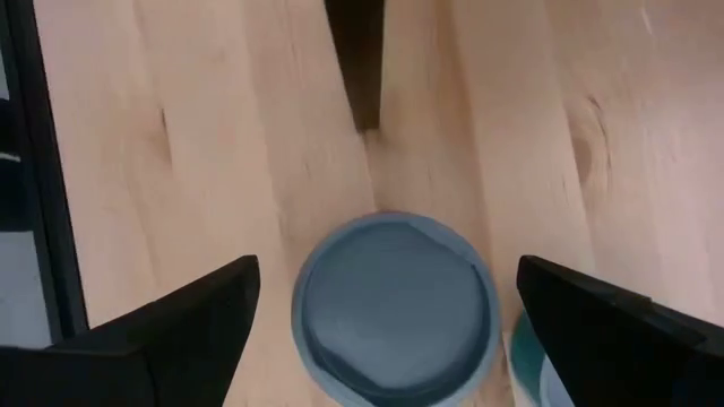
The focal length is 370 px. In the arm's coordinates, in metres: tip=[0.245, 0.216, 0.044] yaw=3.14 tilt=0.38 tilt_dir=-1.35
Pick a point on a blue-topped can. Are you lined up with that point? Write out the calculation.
Blue-topped can: at (395, 311)
Where the gripper would land: (394, 262)
Offset right in the picture ≈ 0.001 m
Offset up in the picture ≈ -0.016 m
Picture right, in the arm's axes = (cos(yaw), sin(yaw)) = (cos(3.14), sin(3.14)) = (-1.000, 0.002)
Picture up, in the arm's axes = (-sin(yaw), cos(yaw)) = (-0.002, -1.000)
Move = offset right × picture right + offset up × picture up = 0.001 × (-1.000, 0.002) + (-0.016) × (-0.002, -1.000) = (-0.001, 0.016) m
Target = tip + move = (0.245, 0.216) + (-0.001, 0.016) = (0.244, 0.232) m
Distance to move = √((-0.001)² + 0.016²) = 0.016 m
Lined up (within 0.02 m)? 0.016 < 0.02, so yes
